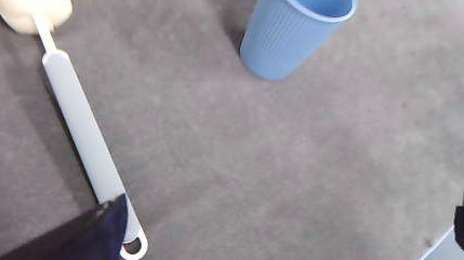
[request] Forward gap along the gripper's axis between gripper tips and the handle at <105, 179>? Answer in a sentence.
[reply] Only counting the approach direction, the handle at <105, 179> is forward of the fingertip plane by 18.3cm.
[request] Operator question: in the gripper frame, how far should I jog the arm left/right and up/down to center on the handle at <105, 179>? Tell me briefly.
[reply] It's 12.9cm to the left and 9.0cm down.
